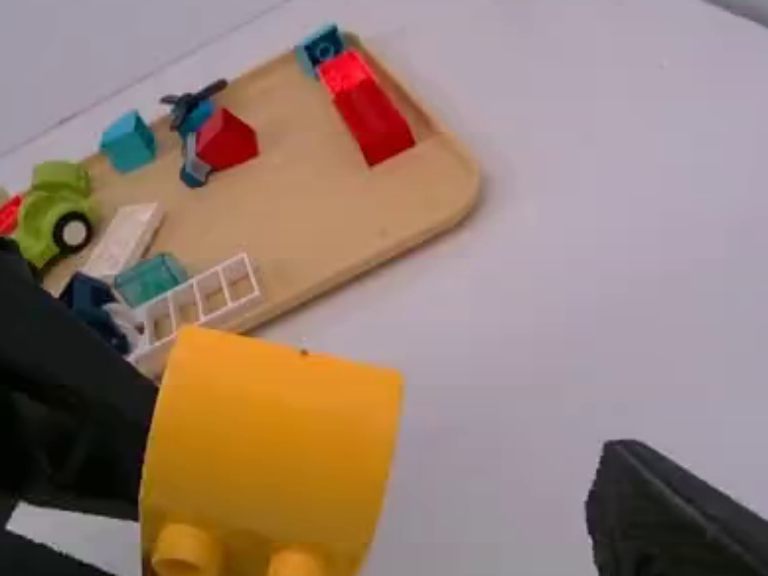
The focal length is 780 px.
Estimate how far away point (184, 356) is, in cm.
10.5
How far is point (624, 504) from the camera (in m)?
0.086
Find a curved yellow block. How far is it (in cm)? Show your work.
Position in the image: (275, 442)
Edges: (145, 466), (378, 519)
Apparent span = sqrt((378 - 145)^2 + (519 - 466)^2) = 239 px
Real span: about 3.1 cm
Depth = focal length * real span / apparent span = 780 * 3.1 / 239 = 10.1 cm
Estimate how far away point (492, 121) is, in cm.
45.9
